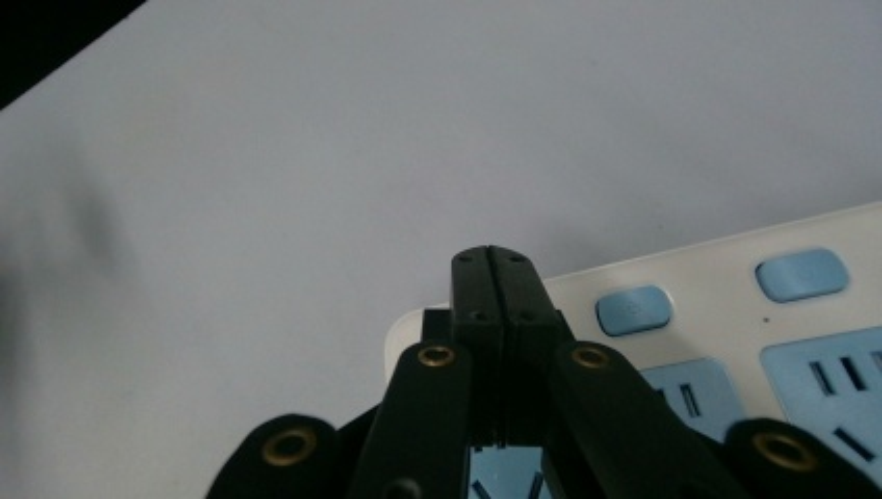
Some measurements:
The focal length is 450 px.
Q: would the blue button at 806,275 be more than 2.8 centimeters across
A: no
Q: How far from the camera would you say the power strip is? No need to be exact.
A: The depth is 12 centimeters.
